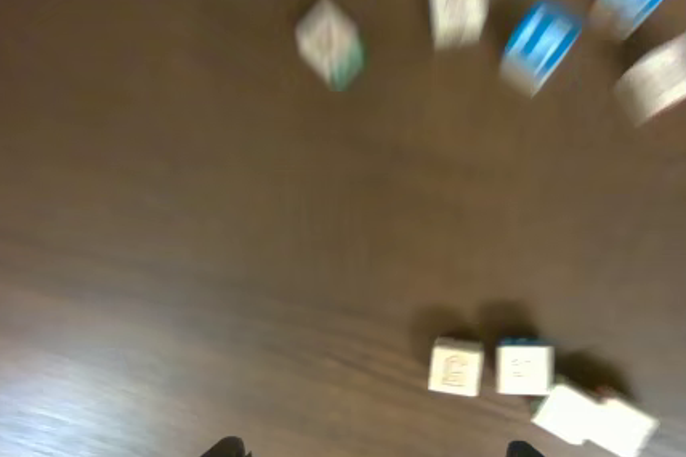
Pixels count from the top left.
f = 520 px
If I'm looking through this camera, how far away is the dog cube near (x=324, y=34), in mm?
325 millimeters
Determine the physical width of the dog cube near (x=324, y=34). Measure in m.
0.047 meters
